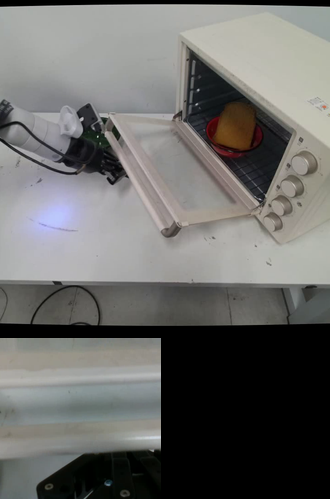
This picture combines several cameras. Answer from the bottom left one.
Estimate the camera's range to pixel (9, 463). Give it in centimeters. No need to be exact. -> Its depth is about 21 centimeters.
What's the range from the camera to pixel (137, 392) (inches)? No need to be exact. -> Depth: 10 inches.
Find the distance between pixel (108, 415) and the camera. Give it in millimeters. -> Roughly 235 millimeters from the viewpoint.
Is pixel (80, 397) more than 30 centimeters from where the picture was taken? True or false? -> False
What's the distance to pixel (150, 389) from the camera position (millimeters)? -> I'd say 247 millimeters.
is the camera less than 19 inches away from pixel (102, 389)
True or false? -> True
